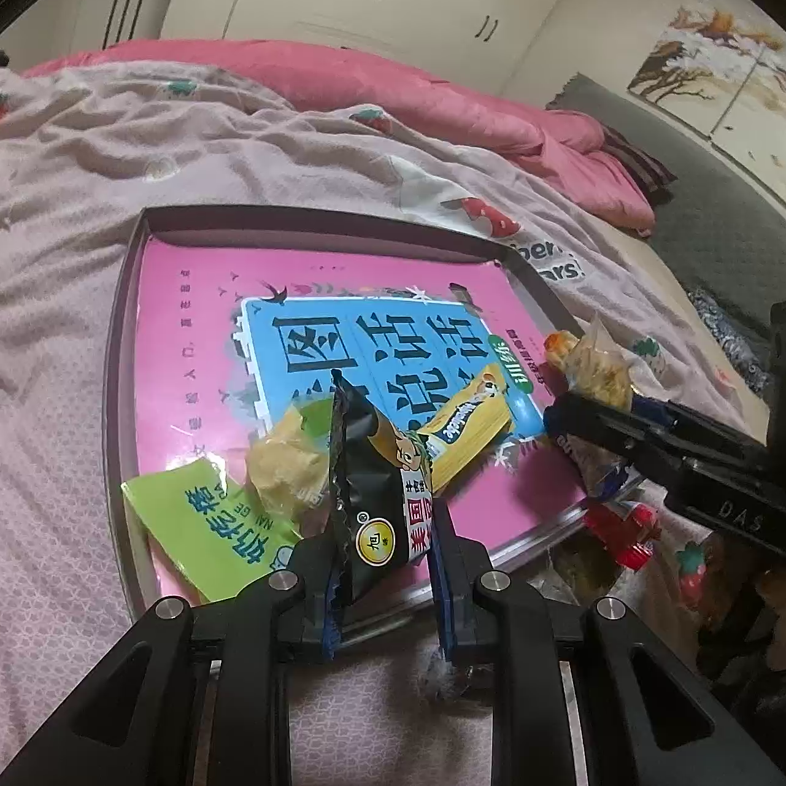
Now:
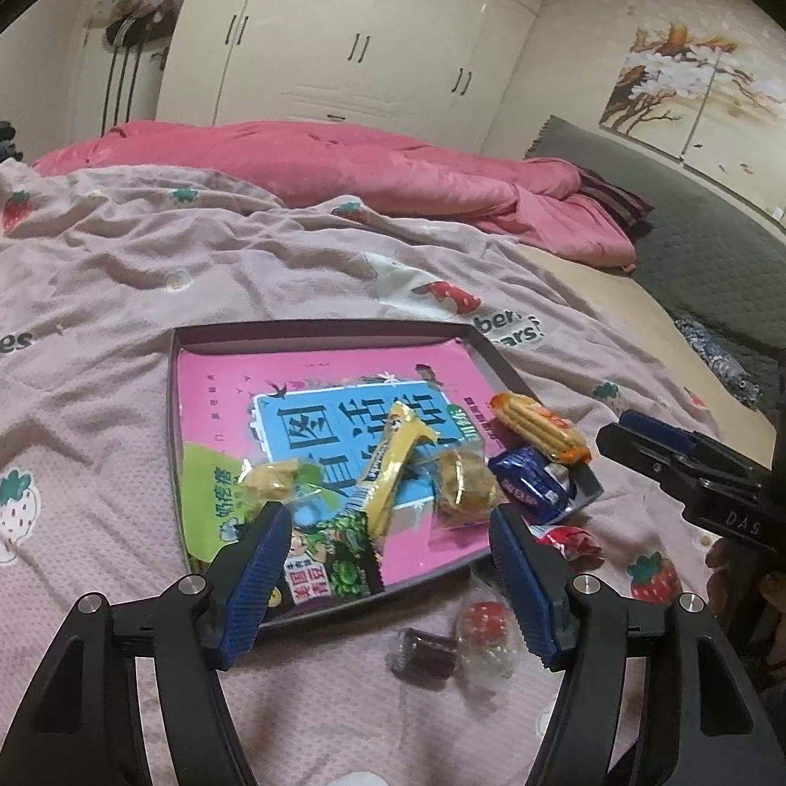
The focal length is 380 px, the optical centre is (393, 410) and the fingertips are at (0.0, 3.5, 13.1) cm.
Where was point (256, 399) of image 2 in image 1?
[245, 303]
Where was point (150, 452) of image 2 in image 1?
[90, 372]
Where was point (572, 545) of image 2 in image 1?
[649, 524]
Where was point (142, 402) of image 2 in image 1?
[89, 304]
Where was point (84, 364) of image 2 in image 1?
[25, 259]
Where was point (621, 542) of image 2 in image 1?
[675, 525]
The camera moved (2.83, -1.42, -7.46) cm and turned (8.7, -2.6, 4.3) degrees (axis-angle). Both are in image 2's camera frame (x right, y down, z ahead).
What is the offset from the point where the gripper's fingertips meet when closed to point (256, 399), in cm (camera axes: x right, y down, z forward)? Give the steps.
In image 1: (245, 303)
Lens distortion: too large to triangulate
Estimated depth ≈ 27.2 cm
Right of the camera ≈ -10.2 cm
Down from the camera ≈ -0.8 cm
From the fingertips = (right, down, depth) - fingertips = (-10.2, -0.8, 27.2) - (0.0, 3.5, 13.1) = (-10.2, -4.3, 14.1) cm
Between the fingers? no
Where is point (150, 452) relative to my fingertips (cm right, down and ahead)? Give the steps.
In image 1: (90, 372)
Lens distortion: too large to triangulate
Estimated depth ≈ 21.0 cm
Right of the camera ≈ -15.8 cm
Down from the camera ≈ 2.7 cm
From the fingertips = (right, down, depth) - fingertips = (-15.8, 2.7, 21.0) - (0.0, 3.5, 13.1) = (-15.8, -0.8, 7.9) cm
Between the fingers? no
